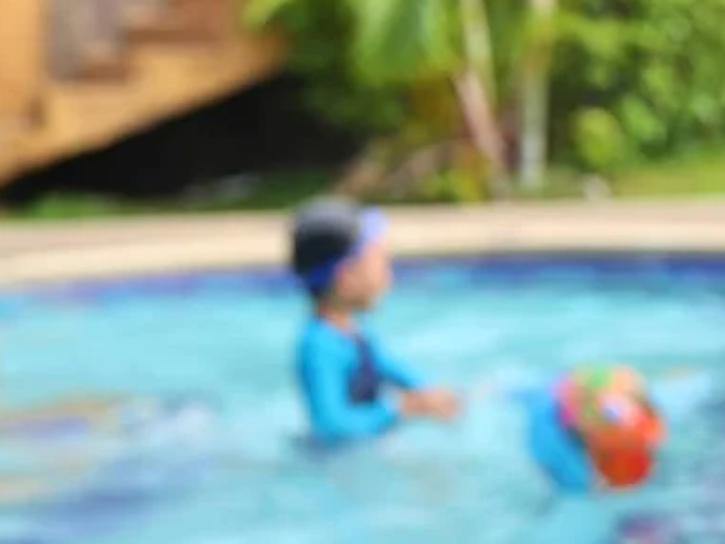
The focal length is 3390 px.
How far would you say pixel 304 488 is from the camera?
949 cm

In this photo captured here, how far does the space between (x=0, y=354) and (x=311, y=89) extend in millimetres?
9083

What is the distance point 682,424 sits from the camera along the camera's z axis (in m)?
10.6

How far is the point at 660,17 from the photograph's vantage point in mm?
20890

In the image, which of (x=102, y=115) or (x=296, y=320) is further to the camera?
(x=102, y=115)

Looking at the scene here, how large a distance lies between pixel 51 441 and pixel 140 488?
3.86 ft

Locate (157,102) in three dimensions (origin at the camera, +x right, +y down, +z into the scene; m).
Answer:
(-1.34, -1.11, 22.19)

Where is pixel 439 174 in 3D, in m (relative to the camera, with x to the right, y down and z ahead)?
(0.47, -0.59, 20.44)

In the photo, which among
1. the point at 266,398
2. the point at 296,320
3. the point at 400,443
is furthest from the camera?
the point at 296,320

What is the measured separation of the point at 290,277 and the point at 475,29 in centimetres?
505

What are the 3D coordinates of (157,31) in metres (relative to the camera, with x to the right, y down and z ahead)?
(-1.37, -1.61, 22.66)

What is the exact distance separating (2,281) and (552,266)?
8.17ft

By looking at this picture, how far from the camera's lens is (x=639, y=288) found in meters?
14.9

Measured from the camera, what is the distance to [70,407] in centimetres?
1169

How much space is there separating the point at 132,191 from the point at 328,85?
2.57m

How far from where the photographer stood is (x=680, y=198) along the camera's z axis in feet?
63.8

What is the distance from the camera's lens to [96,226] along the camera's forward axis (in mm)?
17623

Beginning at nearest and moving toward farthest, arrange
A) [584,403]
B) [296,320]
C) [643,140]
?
[584,403] < [296,320] < [643,140]

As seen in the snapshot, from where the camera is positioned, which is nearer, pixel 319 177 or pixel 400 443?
pixel 400 443

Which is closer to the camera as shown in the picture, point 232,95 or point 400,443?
point 400,443

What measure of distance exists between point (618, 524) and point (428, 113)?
43.7 feet

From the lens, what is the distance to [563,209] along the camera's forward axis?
1784cm

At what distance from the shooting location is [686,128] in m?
21.5
